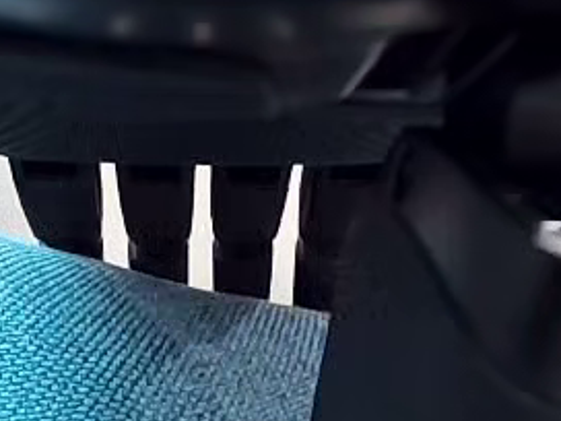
Q1. Could you estimate how far pixel (236, 126) is from the camera (inches)?
A1. 2.7 inches

Q2. Compare pixel (361, 250) with pixel (29, 277): which one is closer to the camera?
A2. Pixel (361, 250)

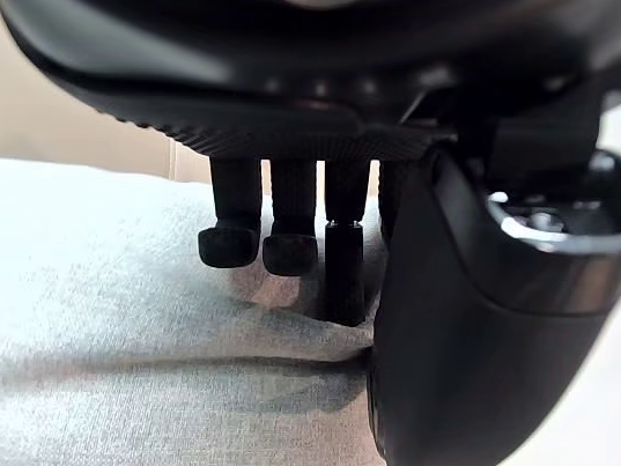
Q3. Could you estimate how far the cloth seen at (113, 295) is from the camera (inches)?
A3. 4.0 inches

Q4. Compare pixel (182, 75) with pixel (267, 332): which one is closer to the camera?
A4. Pixel (182, 75)

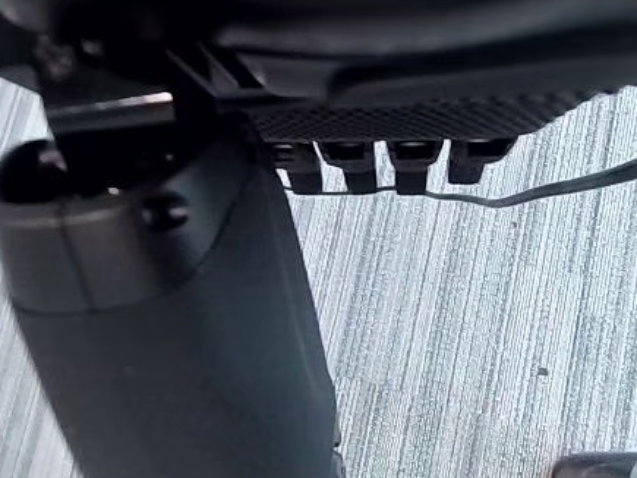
Q5. Could you estimate how far pixel (472, 257) is from the camera (inches)?
A5. 23.9 inches

Q6. Compare pixel (614, 355) with pixel (419, 381): which one is closer to the camera?
A6. Pixel (614, 355)

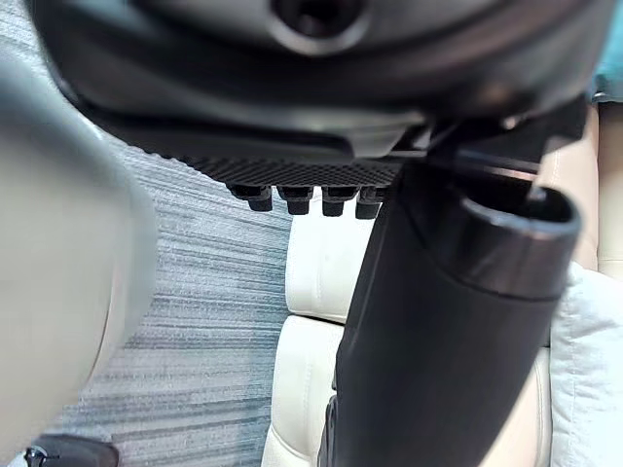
Q7. Could you estimate how far the grey cushion seen at (594, 360) is from the camera (inches)?
A7. 16.3 inches

Q8. Compare pixel (246, 223) with pixel (14, 338): which one is closer to the camera?
A8. Pixel (14, 338)

